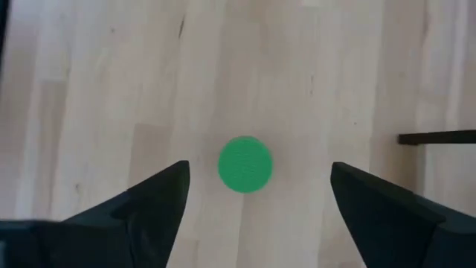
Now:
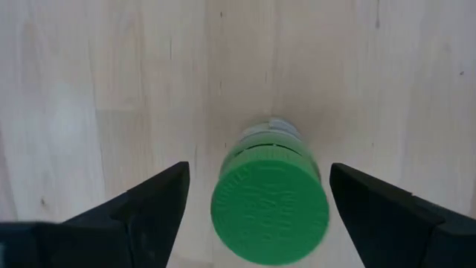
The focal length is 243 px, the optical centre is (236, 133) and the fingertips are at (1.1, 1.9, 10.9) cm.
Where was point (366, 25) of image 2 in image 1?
[304, 92]
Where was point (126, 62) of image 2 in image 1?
[162, 97]
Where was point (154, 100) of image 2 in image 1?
[176, 121]
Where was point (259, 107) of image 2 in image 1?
[240, 131]
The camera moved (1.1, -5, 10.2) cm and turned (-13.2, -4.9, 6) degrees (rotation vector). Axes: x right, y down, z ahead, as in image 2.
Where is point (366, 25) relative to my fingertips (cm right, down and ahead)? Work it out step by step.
Same point in image 1: (304, 92)
Lens distortion: small
With the camera's turn undone = (304, 92) rotated by (13.2, 4.9, -6) degrees = (325, 20)
Shift in x = 325 - 366 = -41 px
Pixels from centre = 325 - 236 = 89 px
Depth = (focal length * move right - pixels from centre * move ahead) / shift = (243 * 1.1 - 89 * 10.2) / (-41) = (267.3 - 907.8) / (-41) = -640.5 / (-41) = 15.6 cm
Right of the camera = (x - centre x) * depth / focal length = (366 - 236) * 15.6 / 243 = 8.3 cm
Down from the camera = (y - centre y) * depth / focal length = (25 - 133) * 15.6 / 243 = -6.9 cm
Offset = (right, down, depth) - fingertips = (8.3, -6.9, 15.6) - (1.1, 1.9, 10.9) = (7.2, -8.8, 4.7) cm
Would closing now pinch that exact spot? no
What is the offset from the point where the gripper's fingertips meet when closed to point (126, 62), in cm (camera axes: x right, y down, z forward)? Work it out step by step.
Same point in image 1: (162, 97)
Lens distortion: small
With the camera's turn undone = (162, 97) rotated by (13.2, 4.9, -6) degrees = (174, 46)
Shift in x = 174 - 126 = 48 px
Pixels from centre = 174 - 236 = -62 px
Depth = (focal length * move right - pixels from centre * move ahead) / shift = (243 * 1.1 - (-62) * 10.2) / 48 = (267.3 - (-632.4)) / 48 = 899.7 / 48 = 18.7 cm
Right of the camera = (x - centre x) * depth / focal length = (126 - 236) * 18.7 / 243 = -8.5 cm
Down from the camera = (y - centre y) * depth / focal length = (62 - 133) * 18.7 / 243 = -5.5 cm
Offset = (right, down, depth) - fingertips = (-8.5, -5.5, 18.7) - (1.1, 1.9, 10.9) = (-9.6, -7.4, 7.8) cm
Would closing now pinch that exact spot? no
